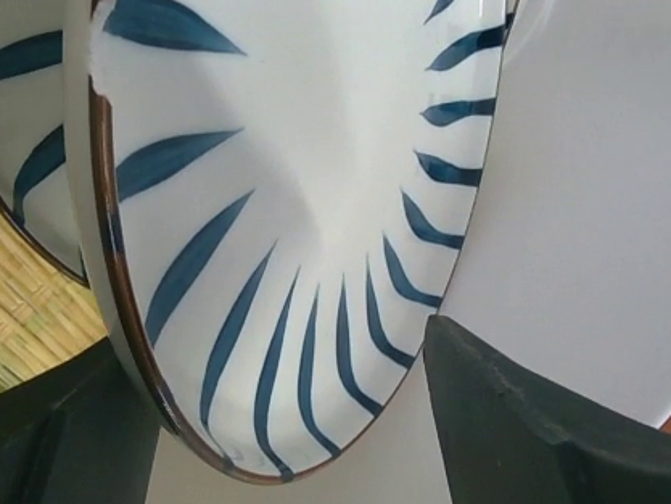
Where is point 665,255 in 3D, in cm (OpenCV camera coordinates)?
(12.2, 0.1, 23.8)

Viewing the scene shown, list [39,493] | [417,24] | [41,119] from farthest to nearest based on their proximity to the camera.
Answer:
[417,24], [41,119], [39,493]

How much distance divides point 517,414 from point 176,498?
16.4cm

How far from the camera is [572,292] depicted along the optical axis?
239mm

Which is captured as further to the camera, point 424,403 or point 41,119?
point 424,403

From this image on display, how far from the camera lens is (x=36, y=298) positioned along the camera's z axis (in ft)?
0.577

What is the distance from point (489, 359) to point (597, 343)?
13.2 centimetres

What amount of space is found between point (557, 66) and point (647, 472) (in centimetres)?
25.6

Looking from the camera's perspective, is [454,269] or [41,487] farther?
[454,269]

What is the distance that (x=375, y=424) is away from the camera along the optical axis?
227mm

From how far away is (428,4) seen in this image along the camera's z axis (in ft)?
0.648

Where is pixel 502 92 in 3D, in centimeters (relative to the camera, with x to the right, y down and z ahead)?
(7.5, -7.2, 28.8)

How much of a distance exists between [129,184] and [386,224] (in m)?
0.114

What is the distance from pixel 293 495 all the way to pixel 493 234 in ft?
0.414

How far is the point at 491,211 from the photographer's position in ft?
0.862

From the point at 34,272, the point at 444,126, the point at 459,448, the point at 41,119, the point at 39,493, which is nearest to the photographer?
the point at 39,493

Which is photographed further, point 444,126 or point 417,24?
point 444,126

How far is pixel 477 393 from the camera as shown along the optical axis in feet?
0.358

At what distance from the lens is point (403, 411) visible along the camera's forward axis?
8.94 inches

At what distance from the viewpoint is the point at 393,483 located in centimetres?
21.5

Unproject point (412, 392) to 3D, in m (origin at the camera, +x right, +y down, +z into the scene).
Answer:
(0.028, 0.051, 0.230)

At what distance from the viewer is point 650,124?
25.9cm

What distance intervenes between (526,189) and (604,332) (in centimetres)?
6.7
